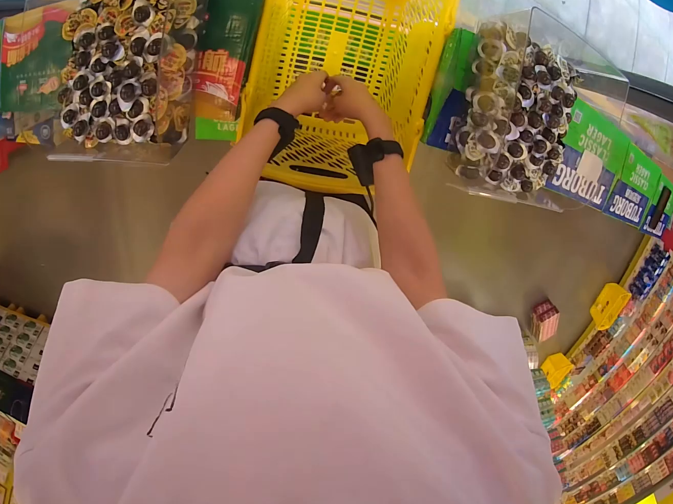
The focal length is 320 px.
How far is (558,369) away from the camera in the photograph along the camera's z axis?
2.37 metres

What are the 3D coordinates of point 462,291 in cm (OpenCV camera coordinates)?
(98.4, 31.5, 231.1)

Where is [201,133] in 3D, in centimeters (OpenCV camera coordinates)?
(-48.2, -42.2, 99.6)

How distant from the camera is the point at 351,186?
56.4 cm

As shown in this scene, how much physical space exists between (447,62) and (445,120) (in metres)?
0.10

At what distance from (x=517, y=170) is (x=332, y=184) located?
0.33 m

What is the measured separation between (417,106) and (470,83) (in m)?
0.11

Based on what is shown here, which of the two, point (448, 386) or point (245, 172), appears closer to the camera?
point (448, 386)

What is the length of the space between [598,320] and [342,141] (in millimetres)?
2841

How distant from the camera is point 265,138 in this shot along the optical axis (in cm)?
38.6

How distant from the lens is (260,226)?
1.290 feet

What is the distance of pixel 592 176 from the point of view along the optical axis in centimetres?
54.1

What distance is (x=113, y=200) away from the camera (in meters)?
1.48

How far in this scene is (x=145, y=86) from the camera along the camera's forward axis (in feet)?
1.06

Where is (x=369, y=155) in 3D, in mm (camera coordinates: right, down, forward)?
(51, -147, 463)

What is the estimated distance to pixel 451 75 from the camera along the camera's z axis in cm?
42.7

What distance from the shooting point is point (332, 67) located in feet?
2.03

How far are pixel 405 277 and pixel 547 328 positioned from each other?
7.293ft

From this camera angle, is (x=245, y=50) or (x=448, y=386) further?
(x=245, y=50)

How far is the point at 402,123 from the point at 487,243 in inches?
73.86
